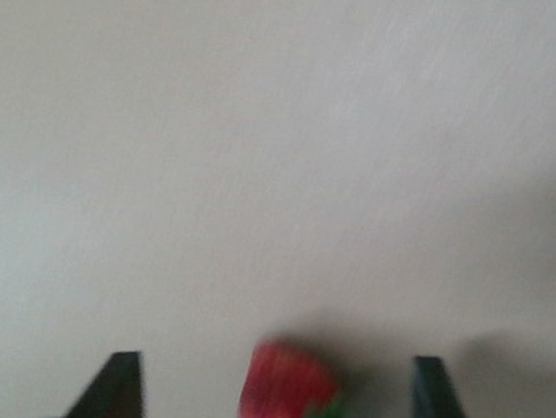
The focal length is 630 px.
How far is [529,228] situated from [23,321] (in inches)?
8.01

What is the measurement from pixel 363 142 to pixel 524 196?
0.160 ft

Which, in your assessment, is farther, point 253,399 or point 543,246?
point 253,399

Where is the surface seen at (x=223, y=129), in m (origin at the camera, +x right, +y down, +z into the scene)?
(-0.018, -0.027, 0.209)

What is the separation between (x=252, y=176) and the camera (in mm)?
206

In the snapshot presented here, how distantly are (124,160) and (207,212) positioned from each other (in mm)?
39

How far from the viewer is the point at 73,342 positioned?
0.255 meters

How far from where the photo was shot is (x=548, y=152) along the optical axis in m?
0.161

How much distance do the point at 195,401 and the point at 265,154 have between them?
0.304 feet

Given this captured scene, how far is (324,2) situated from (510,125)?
6.7 cm

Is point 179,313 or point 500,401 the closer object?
point 500,401

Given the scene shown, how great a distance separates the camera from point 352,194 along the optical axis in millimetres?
190

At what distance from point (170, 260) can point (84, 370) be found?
0.064 m

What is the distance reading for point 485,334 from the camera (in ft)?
0.579

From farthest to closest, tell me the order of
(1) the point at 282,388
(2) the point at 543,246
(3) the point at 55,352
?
(3) the point at 55,352 → (1) the point at 282,388 → (2) the point at 543,246

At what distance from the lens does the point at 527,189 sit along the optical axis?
16.5cm

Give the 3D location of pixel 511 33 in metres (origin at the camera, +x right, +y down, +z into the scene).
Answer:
(0.063, -0.048, 0.161)

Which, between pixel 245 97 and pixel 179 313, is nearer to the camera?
pixel 245 97

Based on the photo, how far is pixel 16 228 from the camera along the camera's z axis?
0.262m

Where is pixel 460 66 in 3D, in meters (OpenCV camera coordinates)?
(0.051, -0.040, 0.169)

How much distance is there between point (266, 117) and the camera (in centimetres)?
20.0

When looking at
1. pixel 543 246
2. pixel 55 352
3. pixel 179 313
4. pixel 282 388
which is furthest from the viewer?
pixel 55 352

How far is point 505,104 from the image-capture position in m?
0.165
